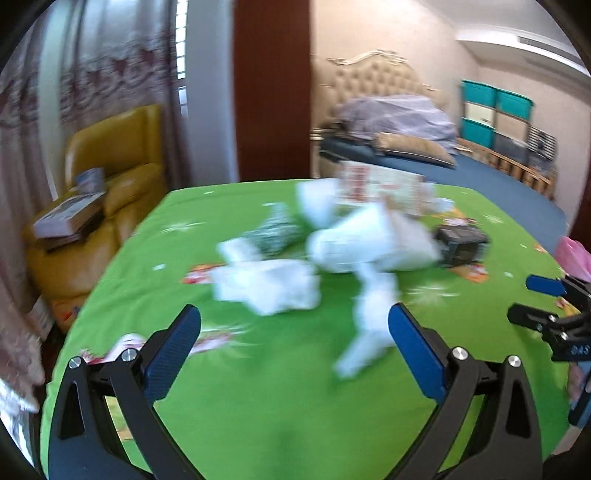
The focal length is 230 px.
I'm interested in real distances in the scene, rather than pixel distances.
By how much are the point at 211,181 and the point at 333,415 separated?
61.05 inches

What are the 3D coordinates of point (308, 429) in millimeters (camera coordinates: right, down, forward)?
(9, 127, 116)

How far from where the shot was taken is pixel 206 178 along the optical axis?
56.16 inches

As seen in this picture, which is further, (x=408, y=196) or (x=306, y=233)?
(x=306, y=233)

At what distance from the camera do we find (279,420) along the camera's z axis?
0.401 feet

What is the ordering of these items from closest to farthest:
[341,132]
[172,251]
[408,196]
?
1. [408,196]
2. [172,251]
3. [341,132]

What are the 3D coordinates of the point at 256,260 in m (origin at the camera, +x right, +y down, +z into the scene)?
(-0.037, 0.017, 0.218)

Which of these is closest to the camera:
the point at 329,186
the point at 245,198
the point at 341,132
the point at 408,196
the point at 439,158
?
the point at 408,196

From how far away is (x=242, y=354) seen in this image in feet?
0.546

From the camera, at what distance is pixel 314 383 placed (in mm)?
145

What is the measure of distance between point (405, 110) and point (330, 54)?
83.5 cm

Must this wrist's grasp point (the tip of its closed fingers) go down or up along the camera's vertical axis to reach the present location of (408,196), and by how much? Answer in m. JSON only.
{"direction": "up", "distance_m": 0.085}

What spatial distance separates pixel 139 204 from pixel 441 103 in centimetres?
323.5

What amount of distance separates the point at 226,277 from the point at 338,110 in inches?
73.21

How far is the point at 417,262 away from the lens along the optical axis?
0.667 ft

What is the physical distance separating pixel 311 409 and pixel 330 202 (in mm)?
230

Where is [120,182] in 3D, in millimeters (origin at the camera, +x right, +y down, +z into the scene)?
(-771, -264, 765)

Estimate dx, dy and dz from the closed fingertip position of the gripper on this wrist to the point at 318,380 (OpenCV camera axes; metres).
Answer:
(0.018, 0.069, 0.017)

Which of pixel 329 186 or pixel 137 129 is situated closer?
pixel 329 186

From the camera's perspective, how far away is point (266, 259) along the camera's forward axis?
0.819 ft

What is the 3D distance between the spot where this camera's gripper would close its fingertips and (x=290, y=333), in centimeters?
6.8

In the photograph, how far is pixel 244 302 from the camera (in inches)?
8.38

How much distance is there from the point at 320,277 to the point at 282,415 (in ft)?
0.478

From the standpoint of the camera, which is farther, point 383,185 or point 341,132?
point 341,132

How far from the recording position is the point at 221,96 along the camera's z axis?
45.01 inches

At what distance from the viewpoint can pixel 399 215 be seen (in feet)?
0.695

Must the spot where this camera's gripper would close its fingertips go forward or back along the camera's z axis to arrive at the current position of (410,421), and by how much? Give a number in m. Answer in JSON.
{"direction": "back", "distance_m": 0.020}
